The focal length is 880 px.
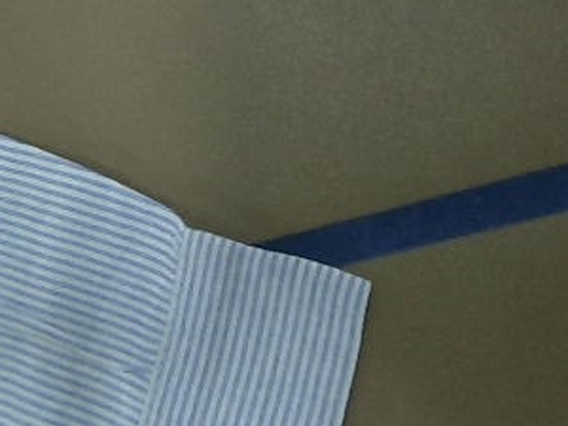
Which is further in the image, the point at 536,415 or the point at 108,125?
the point at 108,125

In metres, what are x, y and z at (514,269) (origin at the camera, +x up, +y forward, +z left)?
(-0.012, 0.196, -0.049)

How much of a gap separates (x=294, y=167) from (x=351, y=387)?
5.2 centimetres

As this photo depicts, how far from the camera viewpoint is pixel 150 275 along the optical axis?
0.211m

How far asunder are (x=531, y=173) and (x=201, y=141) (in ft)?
0.249

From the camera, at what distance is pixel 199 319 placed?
8.17 inches

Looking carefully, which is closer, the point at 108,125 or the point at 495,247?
the point at 495,247

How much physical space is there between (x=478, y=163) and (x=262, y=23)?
6.2 centimetres

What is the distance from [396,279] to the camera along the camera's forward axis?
0.659 ft

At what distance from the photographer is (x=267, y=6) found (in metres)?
0.214

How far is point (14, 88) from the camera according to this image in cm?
22.6

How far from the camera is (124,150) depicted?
0.217 metres

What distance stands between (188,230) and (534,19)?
0.092m

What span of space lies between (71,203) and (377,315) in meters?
0.080

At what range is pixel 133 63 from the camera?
220mm

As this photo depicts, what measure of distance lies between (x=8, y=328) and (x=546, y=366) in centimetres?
12.6

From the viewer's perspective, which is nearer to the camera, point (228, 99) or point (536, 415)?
point (536, 415)

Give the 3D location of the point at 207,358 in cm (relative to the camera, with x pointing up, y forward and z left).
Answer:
(-3.4, 20.7, 1.8)

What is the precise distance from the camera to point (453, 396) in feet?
0.641

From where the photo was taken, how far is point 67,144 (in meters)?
0.221

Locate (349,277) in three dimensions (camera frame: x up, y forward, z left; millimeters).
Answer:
(-14, 201, -15)
